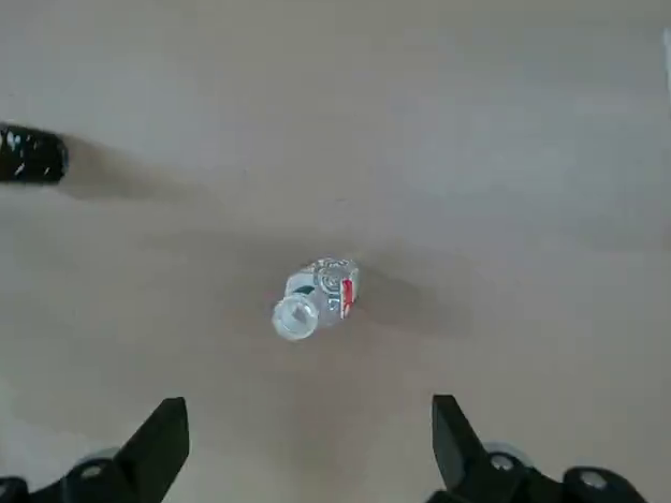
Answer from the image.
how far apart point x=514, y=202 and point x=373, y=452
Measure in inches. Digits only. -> 15.5
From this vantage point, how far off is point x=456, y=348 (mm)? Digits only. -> 545
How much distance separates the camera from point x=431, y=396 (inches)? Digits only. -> 22.1
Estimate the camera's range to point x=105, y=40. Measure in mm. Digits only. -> 604
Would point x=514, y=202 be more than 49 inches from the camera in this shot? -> no
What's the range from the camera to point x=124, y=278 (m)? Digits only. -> 0.647
